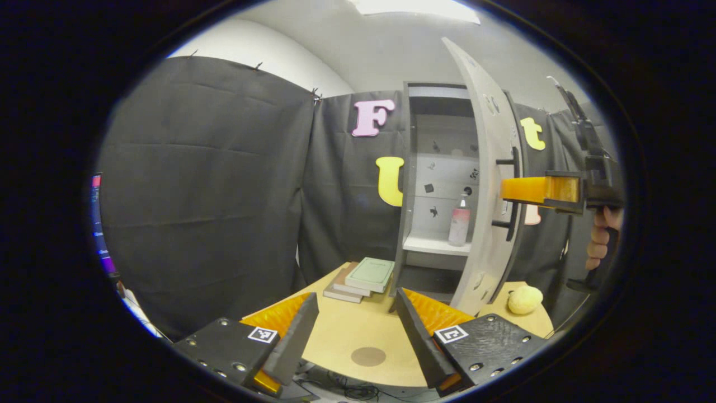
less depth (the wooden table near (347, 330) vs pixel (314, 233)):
The wooden table near (347, 330).
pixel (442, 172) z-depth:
766mm.
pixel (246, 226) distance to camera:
898mm.
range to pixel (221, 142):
737mm.
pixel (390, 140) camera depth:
1064mm.
